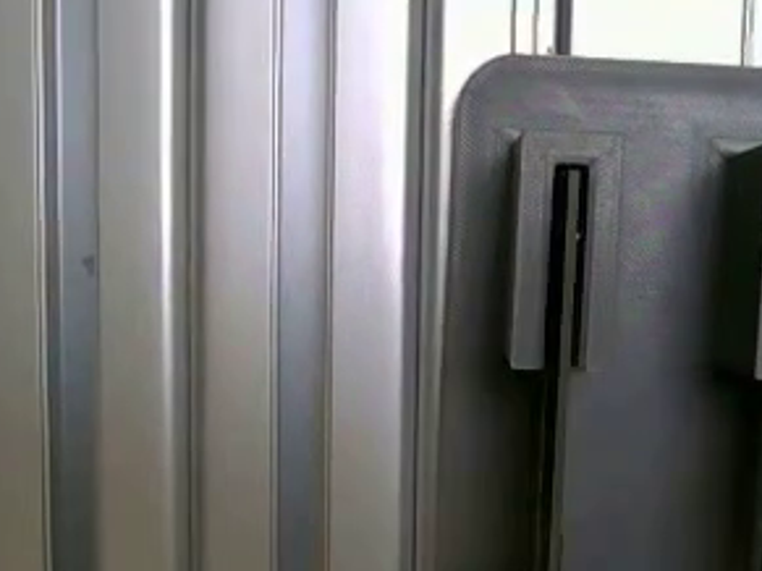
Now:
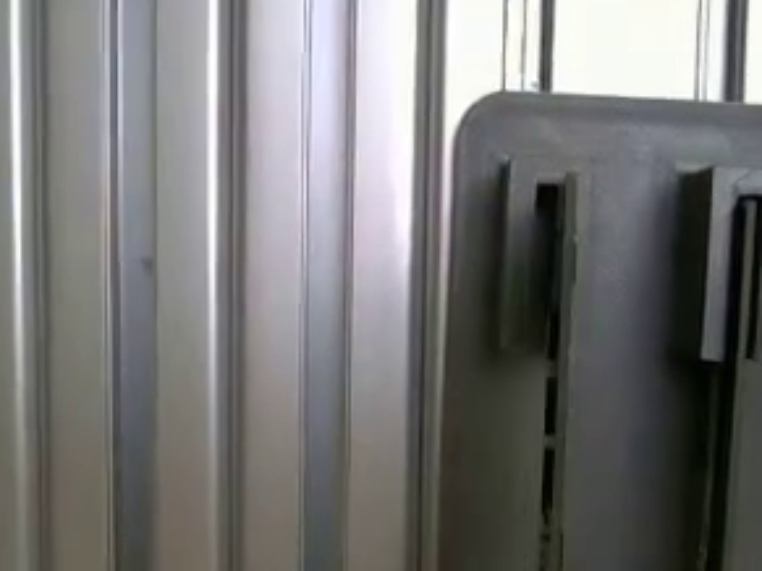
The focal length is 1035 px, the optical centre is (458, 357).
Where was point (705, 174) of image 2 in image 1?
[758, 153]
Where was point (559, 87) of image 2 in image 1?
[579, 50]
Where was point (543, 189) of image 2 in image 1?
[561, 171]
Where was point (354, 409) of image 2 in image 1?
[335, 434]
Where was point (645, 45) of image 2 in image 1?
[681, 1]
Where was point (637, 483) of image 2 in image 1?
[671, 522]
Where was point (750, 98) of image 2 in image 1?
out of view
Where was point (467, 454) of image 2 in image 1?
[468, 487]
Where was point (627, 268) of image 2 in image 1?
[660, 266]
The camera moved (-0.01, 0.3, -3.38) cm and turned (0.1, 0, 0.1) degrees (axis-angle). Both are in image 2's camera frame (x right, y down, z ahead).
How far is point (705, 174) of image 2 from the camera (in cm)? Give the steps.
Match in image 1: (758, 153)
Lens distortion: small
With the camera's turn undone = (758, 153) rotated by (-0.1, 0, -0.1) degrees = (758, 154)
Disparity in x = 758 - 705 = 53 px
Pixels from centre = 758 - 458 = 300 px
Depth = (focal length * move right - pixels from centre * move ahead) / disparity = (1035 * (-0.01) - 300 * (-3.38)) / 53 = (-10.35 - (-1014)) / 53 = 1003.65 / 53 = 18.9 cm
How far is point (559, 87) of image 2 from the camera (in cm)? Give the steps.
Match in image 1: (579, 50)
Lens distortion: small
With the camera's turn undone = (579, 50) rotated by (-0.1, 0, -0.1) degrees = (578, 52)
Disparity in y = 52 - 87 = -35 px
Pixels from centre = 52 - 357 = -305 px
Depth = (focal length * move down - pixels from centre * move ahead) / disparity = (1035 * 0.3 - (-305) * (-3.38)) / (-35) = (310.5 - 1030.9) / (-35) = -720.4 / (-35) = 20.6 cm
